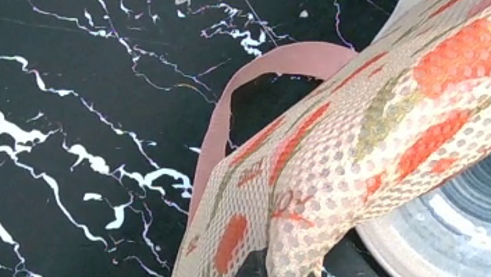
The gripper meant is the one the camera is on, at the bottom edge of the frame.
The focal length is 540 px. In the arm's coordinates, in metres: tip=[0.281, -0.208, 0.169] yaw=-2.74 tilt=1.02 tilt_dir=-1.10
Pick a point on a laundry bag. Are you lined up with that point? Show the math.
Laundry bag: pixel (429, 98)
Spot straight below the gripper: (284, 271)
Gap right in the picture ≈ 0.034 m
Gap up in the picture ≈ 0.034 m
Picture right, in the arm's axes = (cos(yaw), sin(yaw)) = (cos(-2.74), sin(-2.74)) = (-0.920, -0.391)
Picture up, in the arm's axes = (-sin(yaw), cos(yaw)) = (0.391, -0.920)
Move = gap right * picture right + gap up * picture up = 0.034 * (-0.920, -0.391) + 0.034 * (0.391, -0.920) = (-0.018, -0.045) m
Target = tip + move = (0.281, -0.208) + (-0.018, -0.045) = (0.263, -0.253) m
Length of the move = sqrt((-0.018)^2 + (-0.045)^2) = 0.048 m
Lined up (within 0.02 m)? 0.048 >= 0.02, so no
